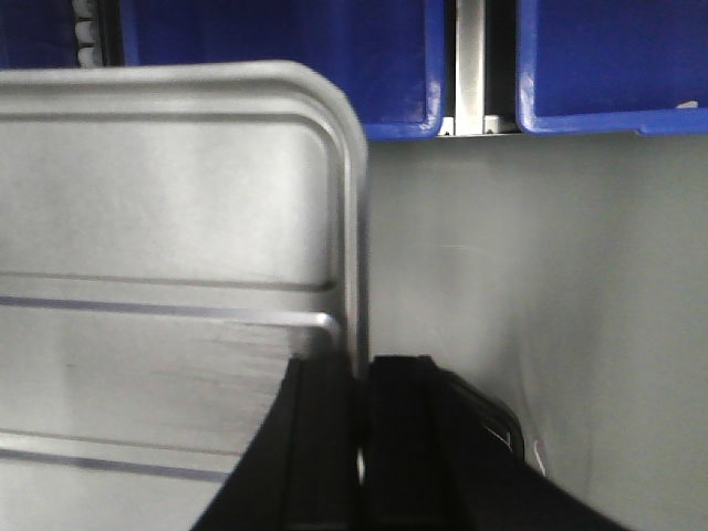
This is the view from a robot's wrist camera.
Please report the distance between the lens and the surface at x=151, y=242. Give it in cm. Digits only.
12.6
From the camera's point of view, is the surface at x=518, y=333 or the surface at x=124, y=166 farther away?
surface at x=518, y=333
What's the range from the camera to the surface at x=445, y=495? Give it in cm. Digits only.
7.6
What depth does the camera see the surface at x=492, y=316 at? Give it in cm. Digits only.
93.7
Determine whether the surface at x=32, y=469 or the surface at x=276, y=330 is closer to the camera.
surface at x=276, y=330
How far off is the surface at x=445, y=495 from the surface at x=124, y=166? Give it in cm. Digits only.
9.6
